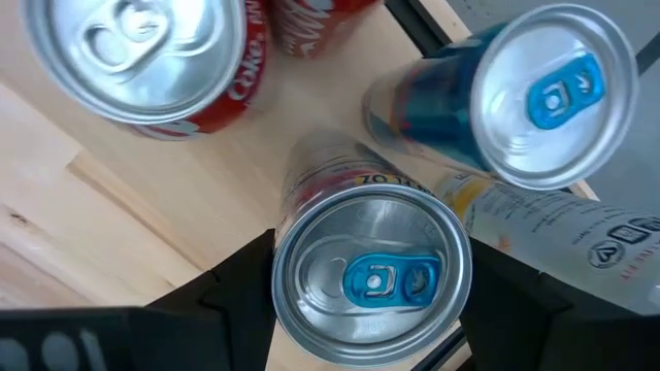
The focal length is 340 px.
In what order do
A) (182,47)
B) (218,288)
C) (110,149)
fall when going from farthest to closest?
1. (110,149)
2. (182,47)
3. (218,288)

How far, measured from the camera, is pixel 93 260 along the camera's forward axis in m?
0.251

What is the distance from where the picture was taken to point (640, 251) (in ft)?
0.344

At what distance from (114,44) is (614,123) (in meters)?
0.140

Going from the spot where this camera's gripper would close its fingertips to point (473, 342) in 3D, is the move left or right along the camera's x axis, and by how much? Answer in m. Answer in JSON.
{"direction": "right", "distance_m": 0.025}

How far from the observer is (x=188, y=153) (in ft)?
0.788

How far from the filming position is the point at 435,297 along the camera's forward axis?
8.8 centimetres

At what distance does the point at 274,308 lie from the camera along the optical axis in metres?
0.090

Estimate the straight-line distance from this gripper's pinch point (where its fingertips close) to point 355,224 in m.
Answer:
0.028

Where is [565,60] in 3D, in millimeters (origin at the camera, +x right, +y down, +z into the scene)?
(64, -35, 92)

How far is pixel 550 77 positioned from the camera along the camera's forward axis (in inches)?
3.64

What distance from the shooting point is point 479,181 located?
0.203 m

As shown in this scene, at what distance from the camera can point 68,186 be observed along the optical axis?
0.240 m

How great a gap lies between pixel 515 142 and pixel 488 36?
0.104 ft

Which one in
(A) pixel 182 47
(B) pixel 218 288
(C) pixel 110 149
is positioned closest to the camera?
(B) pixel 218 288

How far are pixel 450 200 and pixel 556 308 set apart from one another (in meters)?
0.158

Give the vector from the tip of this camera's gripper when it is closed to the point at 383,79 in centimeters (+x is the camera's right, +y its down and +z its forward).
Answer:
(1.8, -8.2, 9.0)

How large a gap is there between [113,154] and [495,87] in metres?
0.251

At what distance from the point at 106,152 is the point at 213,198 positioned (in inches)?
3.22

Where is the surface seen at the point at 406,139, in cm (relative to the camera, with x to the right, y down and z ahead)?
(3.3, -2.1, 15.2)

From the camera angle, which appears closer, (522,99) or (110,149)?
(522,99)

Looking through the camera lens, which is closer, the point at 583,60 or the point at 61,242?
the point at 583,60

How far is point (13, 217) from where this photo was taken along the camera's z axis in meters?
0.240

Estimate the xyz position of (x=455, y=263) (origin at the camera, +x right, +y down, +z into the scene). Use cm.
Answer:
(3.1, 2.0, 8.6)

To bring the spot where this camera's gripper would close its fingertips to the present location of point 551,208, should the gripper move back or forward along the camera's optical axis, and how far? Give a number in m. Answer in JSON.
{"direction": "forward", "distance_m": 0.035}

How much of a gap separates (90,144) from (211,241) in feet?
0.359

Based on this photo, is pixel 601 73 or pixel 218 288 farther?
pixel 601 73
